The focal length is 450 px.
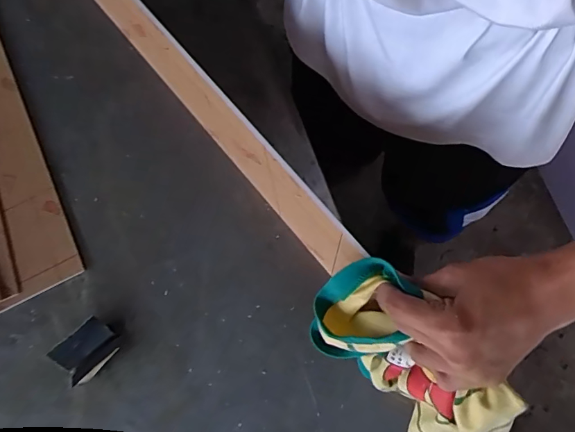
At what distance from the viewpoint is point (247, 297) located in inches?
21.78

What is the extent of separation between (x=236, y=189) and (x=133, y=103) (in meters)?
0.199

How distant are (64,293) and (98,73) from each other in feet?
1.008

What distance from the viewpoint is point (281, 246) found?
0.568 meters

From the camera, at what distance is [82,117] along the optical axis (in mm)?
645

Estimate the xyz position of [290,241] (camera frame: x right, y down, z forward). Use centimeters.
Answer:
(0.4, 3.2, 56.9)

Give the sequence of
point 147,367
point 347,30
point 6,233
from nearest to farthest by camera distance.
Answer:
1. point 347,30
2. point 147,367
3. point 6,233

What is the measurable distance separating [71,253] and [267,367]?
0.944 feet

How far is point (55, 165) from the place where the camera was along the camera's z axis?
0.631m

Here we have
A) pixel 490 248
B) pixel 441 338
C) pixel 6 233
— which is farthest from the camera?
pixel 490 248

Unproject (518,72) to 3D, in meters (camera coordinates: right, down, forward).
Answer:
(0.188, -0.116, 0.352)

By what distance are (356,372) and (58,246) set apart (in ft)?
1.318

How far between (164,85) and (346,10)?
1.082ft

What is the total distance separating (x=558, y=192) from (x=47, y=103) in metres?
1.188

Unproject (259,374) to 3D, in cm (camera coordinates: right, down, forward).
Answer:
(-3.2, 18.5, 53.1)

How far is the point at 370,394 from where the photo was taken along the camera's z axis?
511 millimetres

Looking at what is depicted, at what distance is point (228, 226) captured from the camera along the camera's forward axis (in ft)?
1.908

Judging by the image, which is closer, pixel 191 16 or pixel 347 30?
pixel 347 30

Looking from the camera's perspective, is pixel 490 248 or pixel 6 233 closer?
pixel 6 233

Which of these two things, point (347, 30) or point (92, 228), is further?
point (92, 228)

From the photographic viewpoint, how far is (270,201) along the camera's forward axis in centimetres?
56.3

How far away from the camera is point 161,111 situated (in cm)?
63.6

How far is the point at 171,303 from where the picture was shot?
56.7 cm
